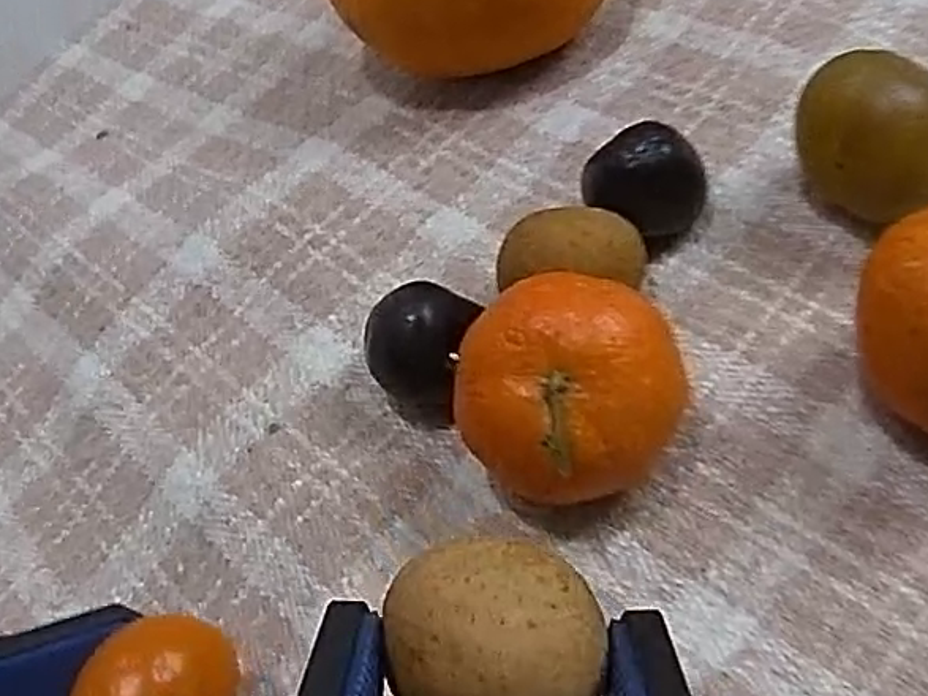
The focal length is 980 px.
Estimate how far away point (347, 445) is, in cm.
18.4
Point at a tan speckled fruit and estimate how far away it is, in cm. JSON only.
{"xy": [495, 682], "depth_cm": 10.8}
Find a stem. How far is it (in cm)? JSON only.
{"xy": [557, 438], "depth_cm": 14.2}
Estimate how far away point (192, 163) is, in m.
0.253
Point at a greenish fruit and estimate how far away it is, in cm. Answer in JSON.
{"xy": [879, 133], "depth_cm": 16.0}
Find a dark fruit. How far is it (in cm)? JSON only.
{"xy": [421, 342], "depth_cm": 17.3}
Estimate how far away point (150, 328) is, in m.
0.219
